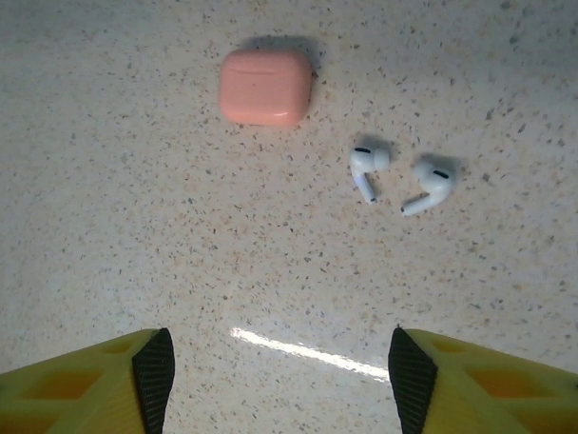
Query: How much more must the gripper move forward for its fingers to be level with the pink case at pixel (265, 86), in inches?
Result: approximately 6.2 inches
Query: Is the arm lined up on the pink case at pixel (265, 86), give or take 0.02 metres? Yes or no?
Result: no
